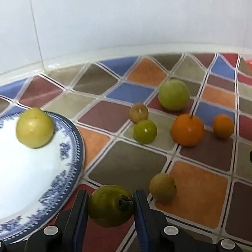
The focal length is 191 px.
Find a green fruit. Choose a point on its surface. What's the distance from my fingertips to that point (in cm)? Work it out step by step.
Where the fingertips would meet: pixel (110, 196), depth ≈ 13.1 cm
Green fruit: pixel (109, 209), depth ≈ 10.4 cm
Ahead = object depth − fingertip depth = 10.4 − 13.1 = -2.7 cm
Right of the fingertips ≈ 0.0 cm
Down from the fingertips ≈ 0.1 cm
Total distance = √(ahead² + right² + down²) = √((-2.7)² + 0.0² + 0.1²) = 2.7 cm
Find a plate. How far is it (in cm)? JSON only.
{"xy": [63, 199], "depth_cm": 16.9}
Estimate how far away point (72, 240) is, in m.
0.07
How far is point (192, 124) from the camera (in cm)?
21.0
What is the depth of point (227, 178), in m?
0.19
